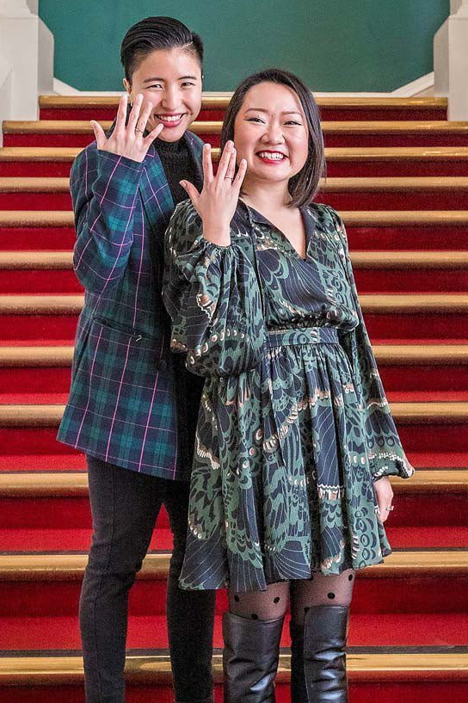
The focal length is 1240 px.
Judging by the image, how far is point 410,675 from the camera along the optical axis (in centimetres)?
256

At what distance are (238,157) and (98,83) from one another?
4583 mm

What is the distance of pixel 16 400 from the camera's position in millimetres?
3409

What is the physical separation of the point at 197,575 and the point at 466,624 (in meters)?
0.96

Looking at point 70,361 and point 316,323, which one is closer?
point 316,323

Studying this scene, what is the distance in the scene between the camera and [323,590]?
2.07 meters

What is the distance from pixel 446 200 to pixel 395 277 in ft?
1.76

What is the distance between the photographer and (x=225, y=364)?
2014 millimetres

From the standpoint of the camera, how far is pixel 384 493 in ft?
7.04

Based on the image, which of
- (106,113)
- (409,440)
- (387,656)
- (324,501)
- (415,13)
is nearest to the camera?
(324,501)

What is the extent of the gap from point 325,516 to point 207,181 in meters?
0.56

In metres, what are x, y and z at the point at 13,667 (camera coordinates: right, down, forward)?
(-0.44, 0.62, 2.58)

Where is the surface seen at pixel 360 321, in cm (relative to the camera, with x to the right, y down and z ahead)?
(22, -5, 216)

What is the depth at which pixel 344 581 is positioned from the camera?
209 centimetres

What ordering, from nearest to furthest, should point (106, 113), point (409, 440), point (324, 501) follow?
point (324, 501) < point (409, 440) < point (106, 113)

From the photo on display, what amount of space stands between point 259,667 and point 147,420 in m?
0.44

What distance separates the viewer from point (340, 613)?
209 centimetres

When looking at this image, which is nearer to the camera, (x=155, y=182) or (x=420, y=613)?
(x=155, y=182)

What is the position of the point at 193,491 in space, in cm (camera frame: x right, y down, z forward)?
(-6, 23, 208)

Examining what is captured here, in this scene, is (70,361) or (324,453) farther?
(70,361)

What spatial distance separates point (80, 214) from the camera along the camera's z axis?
2.10 metres

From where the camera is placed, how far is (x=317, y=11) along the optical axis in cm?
646

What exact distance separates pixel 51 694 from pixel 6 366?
1.14m
